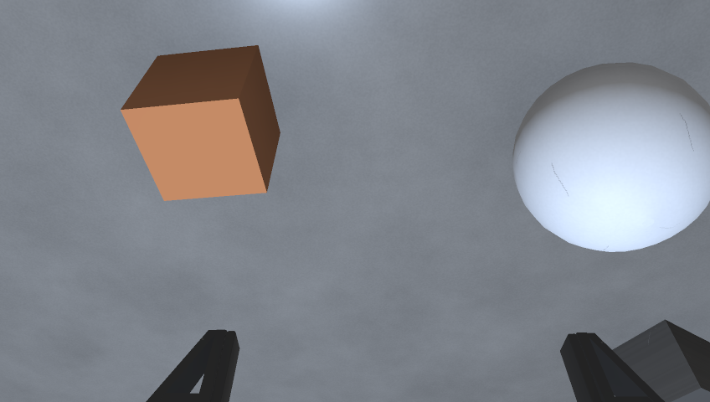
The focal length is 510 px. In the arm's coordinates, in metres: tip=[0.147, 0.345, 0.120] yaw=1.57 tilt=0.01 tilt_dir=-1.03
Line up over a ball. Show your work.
Ball: pixel (615, 157)
Going straight down, the gripper lands at: (387, 115)
Error right in the picture ≈ 0.056 m
Error up in the picture ≈ 0.019 m, ignoring height (the point only appears below the landing spot because of the viewpoint)
Picture right, in the arm's axes = (cos(yaw), sin(yaw)) = (cos(1.57), sin(1.57)) = (0.001, 1.000)
Picture up, in the arm's axes = (-sin(yaw), cos(yaw)) = (-1.000, 0.001)
Move = error right · picture right + error up · picture up = 0.056 · (0.001, 1.000) + 0.019 · (-1.000, 0.001) = (-0.019, 0.056) m
Goal = tip + move = (0.147, 0.345) + (-0.019, 0.056) = (0.128, 0.401) m
Distance to move = √((-0.019)² + 0.056²) = 0.059 m
Lined up to begin with (within 0.02 m)? 0.059 ≥ 0.02, so no
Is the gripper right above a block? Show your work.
Block: pixel (205, 123)
Going straight down, the gripper lands at: (387, 115)
Error right in the picture ≈ -0.053 m
Error up in the picture ≈ 0.017 m
Picture right, in the arm's axes = (cos(yaw), sin(yaw)) = (cos(1.57), sin(1.57)) = (0.001, 1.000)
Picture up, in the arm's axes = (-sin(yaw), cos(yaw)) = (-1.000, 0.001)
Move = error right · picture right + error up · picture up = -0.053 · (0.001, 1.000) + 0.017 · (-1.000, 0.001) = (-0.017, -0.053) m
Goal = tip + move = (0.147, 0.345) + (-0.017, -0.053) = (0.130, 0.292) m
Distance to move = √((-0.017)² + (-0.053)²) = 0.056 m
Lined up (within 0.02 m)? 0.056 ≥ 0.02, so no
